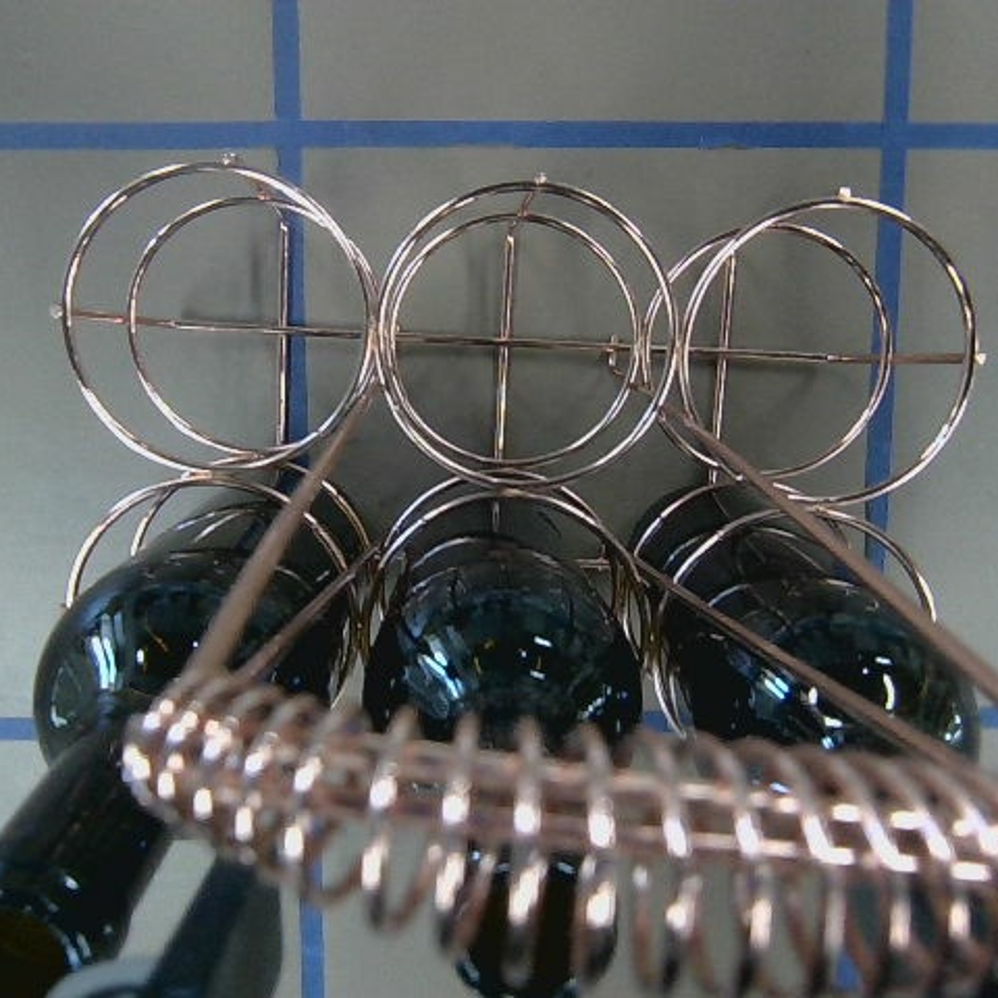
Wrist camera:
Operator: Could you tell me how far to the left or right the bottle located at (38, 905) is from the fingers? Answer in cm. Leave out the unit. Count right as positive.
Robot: -7.8
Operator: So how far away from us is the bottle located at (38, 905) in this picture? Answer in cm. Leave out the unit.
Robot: 14.2
